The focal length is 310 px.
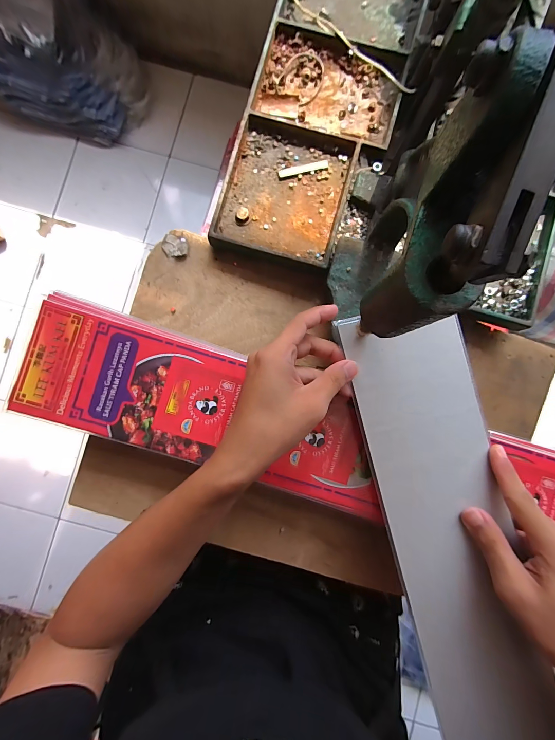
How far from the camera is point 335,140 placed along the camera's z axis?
335 millimetres

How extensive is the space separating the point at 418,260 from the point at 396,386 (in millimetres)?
157

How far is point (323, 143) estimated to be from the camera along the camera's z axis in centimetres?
34.0

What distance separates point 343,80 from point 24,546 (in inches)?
60.80

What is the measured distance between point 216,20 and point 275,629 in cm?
161.3

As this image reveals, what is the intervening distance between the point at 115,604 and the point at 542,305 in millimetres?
1169

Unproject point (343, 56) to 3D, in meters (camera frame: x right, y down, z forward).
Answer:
(0.074, -0.350, 0.347)

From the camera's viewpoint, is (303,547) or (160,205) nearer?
(303,547)

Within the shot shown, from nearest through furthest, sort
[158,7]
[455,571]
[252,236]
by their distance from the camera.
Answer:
[455,571] → [252,236] → [158,7]

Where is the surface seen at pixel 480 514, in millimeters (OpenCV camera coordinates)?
(176, 125, 269)

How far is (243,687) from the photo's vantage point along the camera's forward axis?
310 mm

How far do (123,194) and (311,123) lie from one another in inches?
42.35

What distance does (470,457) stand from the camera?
0.283 metres

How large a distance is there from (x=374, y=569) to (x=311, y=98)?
1.737ft

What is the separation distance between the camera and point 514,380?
1.179 feet

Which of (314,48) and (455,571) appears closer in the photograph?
(455,571)

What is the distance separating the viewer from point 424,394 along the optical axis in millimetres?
282

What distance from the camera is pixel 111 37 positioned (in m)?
1.038

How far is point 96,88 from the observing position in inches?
40.76

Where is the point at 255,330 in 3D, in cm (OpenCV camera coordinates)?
(-2.5, -4.4, 34.9)

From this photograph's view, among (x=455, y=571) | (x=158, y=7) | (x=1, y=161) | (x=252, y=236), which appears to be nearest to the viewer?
(x=455, y=571)

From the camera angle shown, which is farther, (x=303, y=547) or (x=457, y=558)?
(x=303, y=547)

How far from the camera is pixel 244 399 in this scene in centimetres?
24.4
